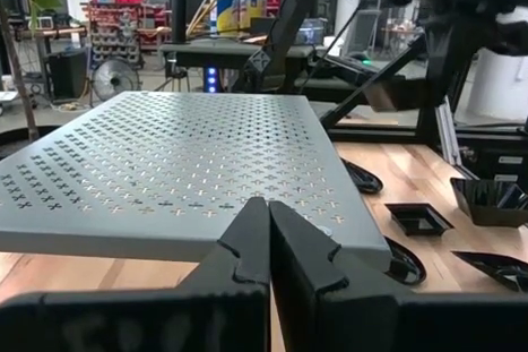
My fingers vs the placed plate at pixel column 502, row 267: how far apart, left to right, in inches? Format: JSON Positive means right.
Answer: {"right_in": 10.4}
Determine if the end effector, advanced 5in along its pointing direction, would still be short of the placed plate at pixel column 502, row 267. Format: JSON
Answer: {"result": true}
